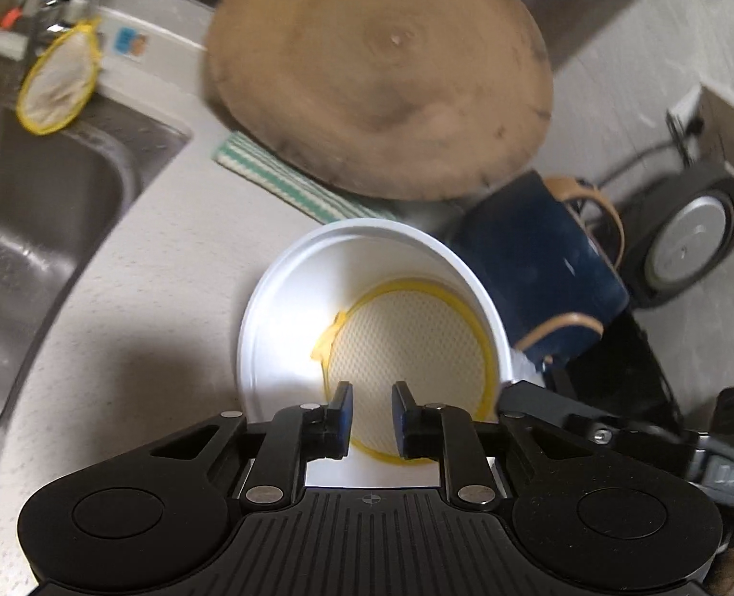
> Need the closer of the spot at pixel column 121, row 363 and the spot at pixel column 181, row 64 to the camera.
The spot at pixel column 121, row 363 is closer.
> Which is the far one, the spot at pixel column 352, row 576 or the spot at pixel column 202, row 195?
I'd go with the spot at pixel column 202, row 195.
> the spot at pixel column 498, row 539 vs the spot at pixel column 633, row 179, which is further away
The spot at pixel column 633, row 179, it's more distant.
> What's the camera depth reading for the spot at pixel column 471, row 83?
The camera is 32.8 cm from the spot at pixel column 471, row 83.
> distance the spot at pixel column 498, row 539 and the spot at pixel column 121, row 363
Close to 19.1 cm.
> Measure the straight-line distance from the spot at pixel column 352, row 576 to the spot at pixel column 633, row 179.
Looks like 64.5 cm.
